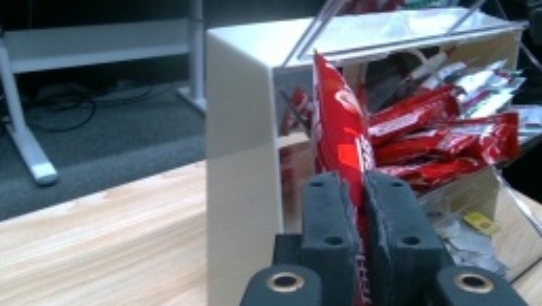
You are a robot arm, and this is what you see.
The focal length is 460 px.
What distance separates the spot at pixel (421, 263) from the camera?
7.5 cm

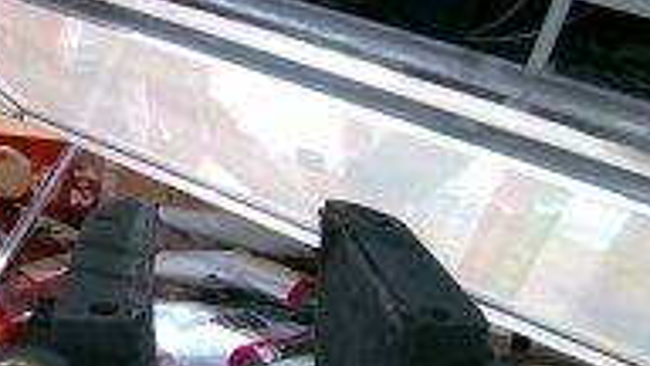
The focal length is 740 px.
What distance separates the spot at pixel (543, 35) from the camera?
176.5 cm

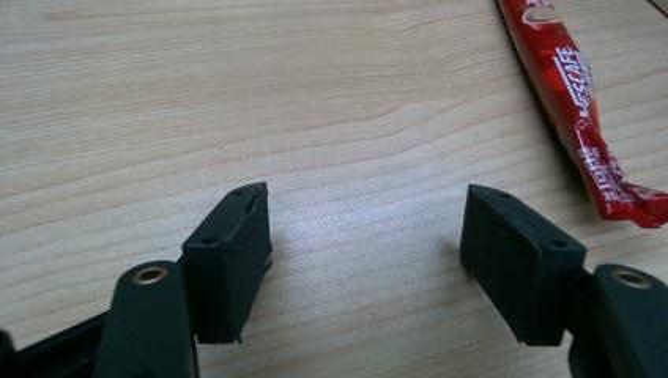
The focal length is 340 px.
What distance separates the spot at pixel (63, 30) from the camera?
16.1 cm

